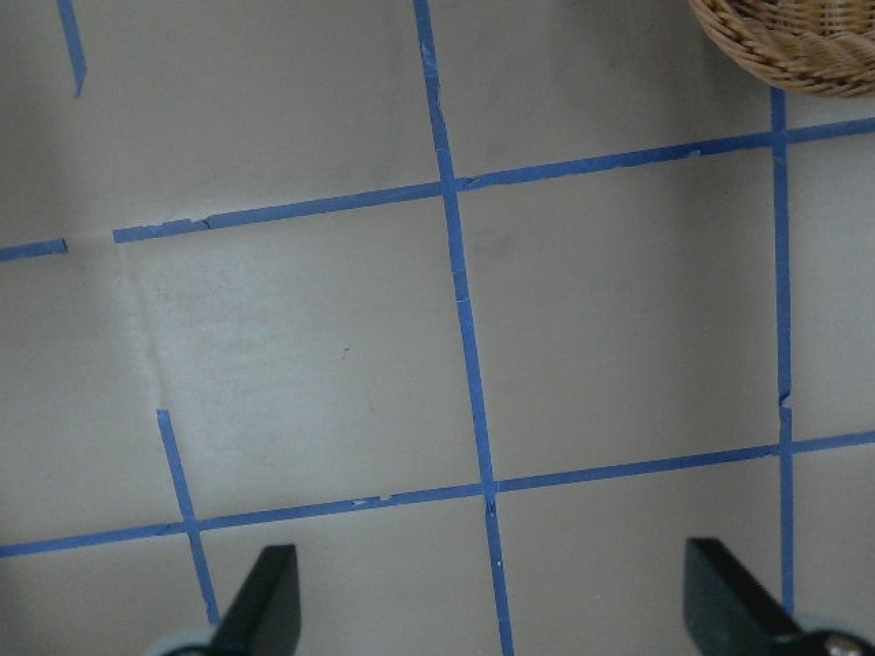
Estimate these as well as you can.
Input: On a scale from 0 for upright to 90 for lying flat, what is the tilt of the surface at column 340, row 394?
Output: About 90 deg
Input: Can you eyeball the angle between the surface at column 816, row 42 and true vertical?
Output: About 32 deg
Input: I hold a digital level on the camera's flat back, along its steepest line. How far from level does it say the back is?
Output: About 13 deg
